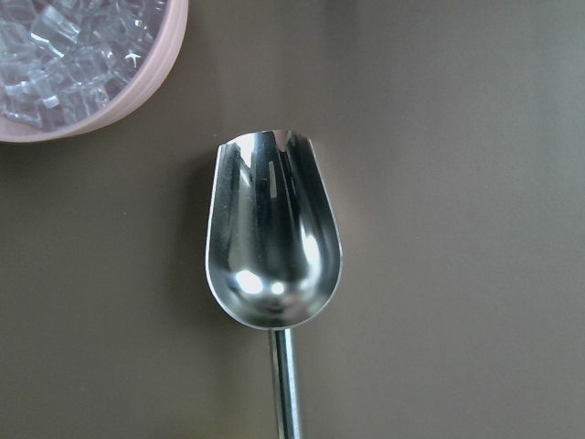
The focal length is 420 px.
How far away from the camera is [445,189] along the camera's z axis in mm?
319

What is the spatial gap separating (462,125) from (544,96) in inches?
2.41

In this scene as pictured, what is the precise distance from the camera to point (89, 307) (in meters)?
0.354

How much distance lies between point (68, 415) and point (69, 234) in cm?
15.8

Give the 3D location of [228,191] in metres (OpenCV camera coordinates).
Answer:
(-0.048, -0.020, 0.315)

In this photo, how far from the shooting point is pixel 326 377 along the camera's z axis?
1.115ft

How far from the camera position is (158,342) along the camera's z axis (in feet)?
1.152

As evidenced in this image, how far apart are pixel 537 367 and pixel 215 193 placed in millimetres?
278

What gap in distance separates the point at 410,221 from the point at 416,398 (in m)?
0.140

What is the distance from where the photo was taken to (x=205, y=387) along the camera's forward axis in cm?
35.0

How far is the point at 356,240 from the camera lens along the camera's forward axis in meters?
0.329

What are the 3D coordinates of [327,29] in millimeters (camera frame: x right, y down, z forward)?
(26, -142, 319)

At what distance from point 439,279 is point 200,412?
8.78 inches

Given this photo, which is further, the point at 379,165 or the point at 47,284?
the point at 47,284

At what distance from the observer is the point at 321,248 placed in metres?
0.309

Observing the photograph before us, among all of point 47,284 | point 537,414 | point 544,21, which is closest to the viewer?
point 544,21

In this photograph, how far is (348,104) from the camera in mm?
321

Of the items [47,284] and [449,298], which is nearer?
[449,298]

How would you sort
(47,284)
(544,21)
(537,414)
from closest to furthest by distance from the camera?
(544,21), (537,414), (47,284)

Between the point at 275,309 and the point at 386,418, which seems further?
the point at 386,418

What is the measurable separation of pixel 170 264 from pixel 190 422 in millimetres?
135

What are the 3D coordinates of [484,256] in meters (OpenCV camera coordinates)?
(0.145, 0.029, 0.320)

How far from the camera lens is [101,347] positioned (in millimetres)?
356
